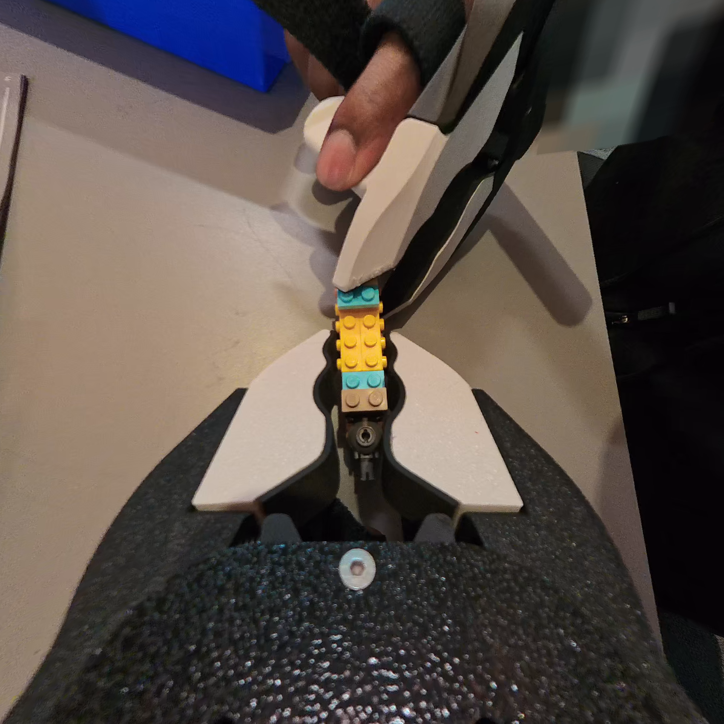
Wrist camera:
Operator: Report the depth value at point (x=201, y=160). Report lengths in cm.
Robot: Depth: 17.7cm.
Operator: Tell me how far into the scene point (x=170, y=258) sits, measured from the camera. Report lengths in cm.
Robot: 15.6cm.
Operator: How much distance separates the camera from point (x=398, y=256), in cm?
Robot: Around 11.0cm.
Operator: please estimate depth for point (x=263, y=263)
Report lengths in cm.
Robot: 16.6cm from the camera.
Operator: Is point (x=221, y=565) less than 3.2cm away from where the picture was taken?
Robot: No.
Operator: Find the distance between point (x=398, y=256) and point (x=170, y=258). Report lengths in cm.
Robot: Somewhere around 12.2cm.
